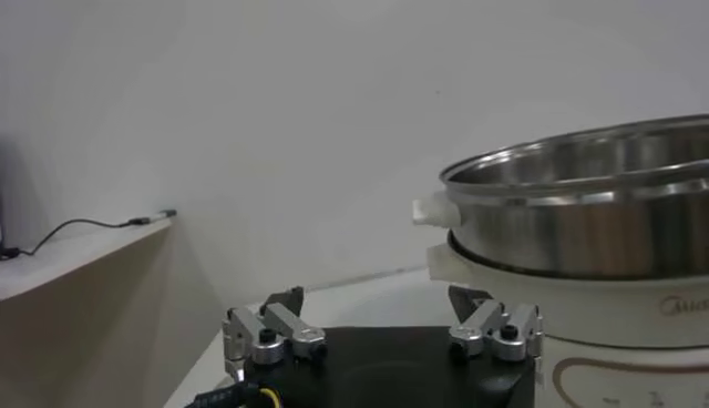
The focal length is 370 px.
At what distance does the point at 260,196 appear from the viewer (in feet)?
2.325

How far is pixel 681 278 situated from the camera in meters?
0.227

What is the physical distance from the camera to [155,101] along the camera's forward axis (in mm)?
675

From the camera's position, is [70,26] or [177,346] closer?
[70,26]

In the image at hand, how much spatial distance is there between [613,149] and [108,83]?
2.711ft

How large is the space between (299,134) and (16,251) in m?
0.524

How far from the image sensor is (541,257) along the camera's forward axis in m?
0.271

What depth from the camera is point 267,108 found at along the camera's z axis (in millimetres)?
671

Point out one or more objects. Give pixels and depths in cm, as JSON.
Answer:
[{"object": "steamer", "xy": [587, 223], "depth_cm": 24.3}]

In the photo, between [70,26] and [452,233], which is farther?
[70,26]

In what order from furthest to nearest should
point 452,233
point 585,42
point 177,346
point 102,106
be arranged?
point 177,346 > point 102,106 > point 585,42 > point 452,233

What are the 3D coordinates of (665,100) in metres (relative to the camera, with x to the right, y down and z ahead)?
(0.542, -0.189, 0.636)

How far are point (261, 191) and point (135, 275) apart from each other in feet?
1.086

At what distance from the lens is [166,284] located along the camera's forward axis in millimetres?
756

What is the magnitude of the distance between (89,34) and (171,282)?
1.604 ft

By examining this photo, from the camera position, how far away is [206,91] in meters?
0.668

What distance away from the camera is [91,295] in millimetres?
767

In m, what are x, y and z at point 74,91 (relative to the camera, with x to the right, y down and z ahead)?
(-0.533, -0.218, 0.677)
